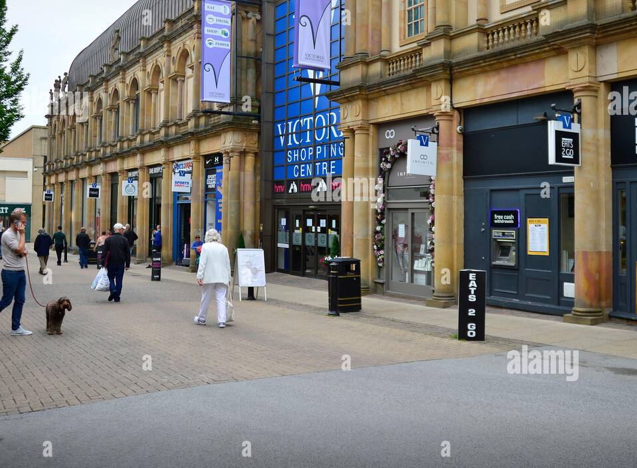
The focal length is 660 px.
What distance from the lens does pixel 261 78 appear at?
28.9 m

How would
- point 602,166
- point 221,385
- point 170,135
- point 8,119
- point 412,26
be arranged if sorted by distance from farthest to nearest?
1. point 170,135
2. point 8,119
3. point 412,26
4. point 602,166
5. point 221,385

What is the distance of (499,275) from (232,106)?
17.0 meters

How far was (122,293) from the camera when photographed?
19268mm

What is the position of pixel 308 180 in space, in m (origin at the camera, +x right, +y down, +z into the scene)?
(-0.37, -2.10, 25.93)

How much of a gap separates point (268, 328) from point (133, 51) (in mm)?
32386

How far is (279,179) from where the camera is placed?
92.3 feet

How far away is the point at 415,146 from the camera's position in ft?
51.9

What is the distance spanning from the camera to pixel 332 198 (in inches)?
950

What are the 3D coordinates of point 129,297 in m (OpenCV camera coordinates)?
(-5.10, 1.72, 18.06)

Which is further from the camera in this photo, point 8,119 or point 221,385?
point 8,119

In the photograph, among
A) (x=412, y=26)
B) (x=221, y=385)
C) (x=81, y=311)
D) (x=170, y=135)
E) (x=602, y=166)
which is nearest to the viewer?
(x=221, y=385)

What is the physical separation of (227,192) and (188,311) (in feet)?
46.0

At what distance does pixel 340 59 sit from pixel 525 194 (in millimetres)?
11239

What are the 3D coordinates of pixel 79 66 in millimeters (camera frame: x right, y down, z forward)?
(-20518, -14473, 57320)

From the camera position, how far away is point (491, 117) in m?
15.7

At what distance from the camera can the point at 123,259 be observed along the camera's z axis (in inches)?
670

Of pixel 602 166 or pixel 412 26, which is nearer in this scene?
pixel 602 166

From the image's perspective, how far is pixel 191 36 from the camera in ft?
106

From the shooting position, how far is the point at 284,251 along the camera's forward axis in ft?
90.4

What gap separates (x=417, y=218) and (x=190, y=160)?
57.4 ft

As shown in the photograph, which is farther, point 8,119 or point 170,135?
point 170,135

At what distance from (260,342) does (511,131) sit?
8.03 metres
